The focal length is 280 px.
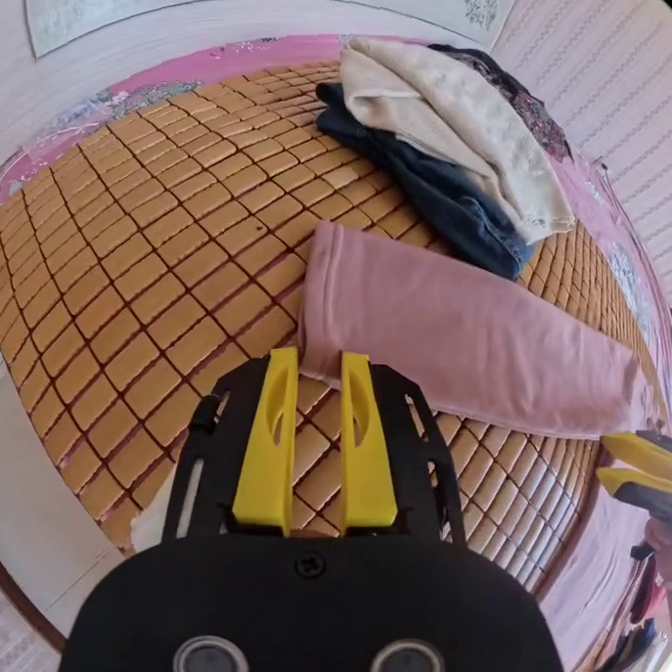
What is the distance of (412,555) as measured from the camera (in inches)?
1.78

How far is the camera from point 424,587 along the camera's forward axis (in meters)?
0.04

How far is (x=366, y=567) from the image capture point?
0.142 ft

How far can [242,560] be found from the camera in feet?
0.14

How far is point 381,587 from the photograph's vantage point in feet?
0.13

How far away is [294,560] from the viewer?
44 millimetres

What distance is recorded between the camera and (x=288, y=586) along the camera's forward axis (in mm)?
39
